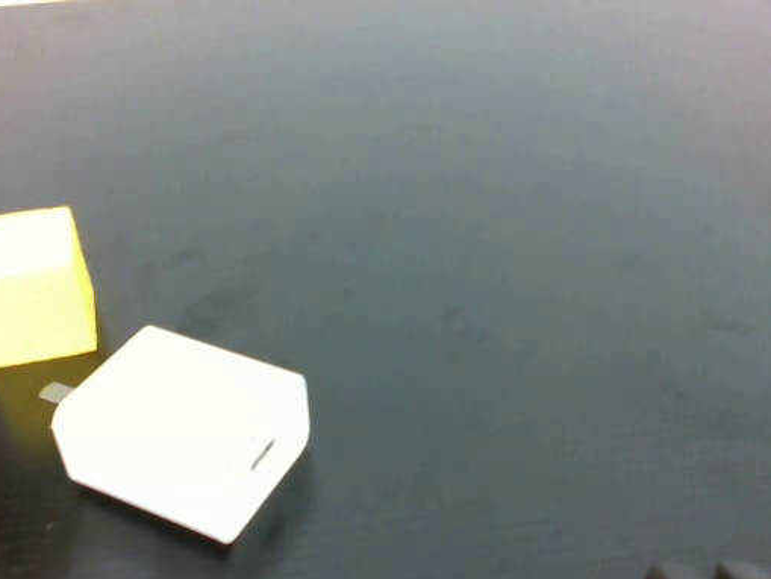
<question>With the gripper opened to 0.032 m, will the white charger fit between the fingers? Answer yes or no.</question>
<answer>no</answer>
